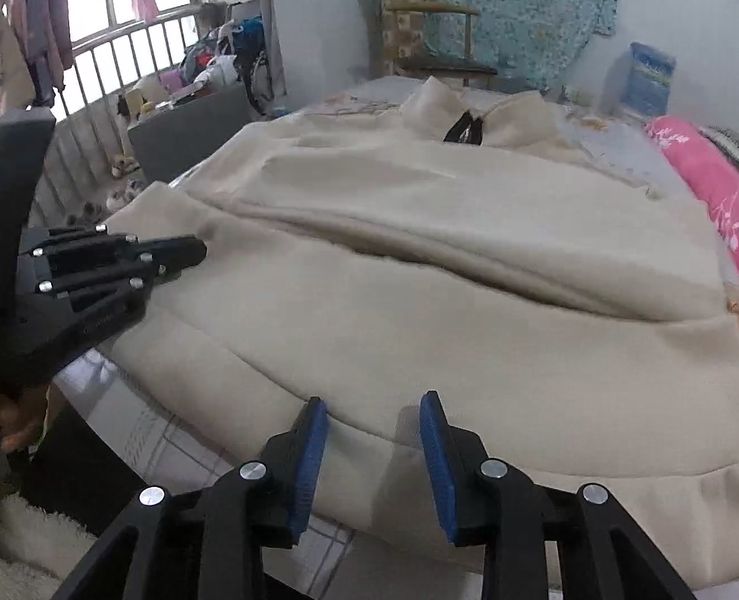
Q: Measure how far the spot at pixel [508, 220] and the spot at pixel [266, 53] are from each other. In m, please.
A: Close to 2.162 metres.
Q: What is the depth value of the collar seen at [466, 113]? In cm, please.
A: That's 32.5 centimetres.
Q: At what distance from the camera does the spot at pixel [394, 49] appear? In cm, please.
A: Looks like 152.6 centimetres.
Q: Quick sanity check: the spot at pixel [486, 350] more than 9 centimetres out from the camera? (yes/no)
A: Yes.
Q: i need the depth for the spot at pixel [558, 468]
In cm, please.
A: 10.2 centimetres or so.
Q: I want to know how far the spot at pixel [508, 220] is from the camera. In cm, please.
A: Roughly 20.1 centimetres from the viewpoint.
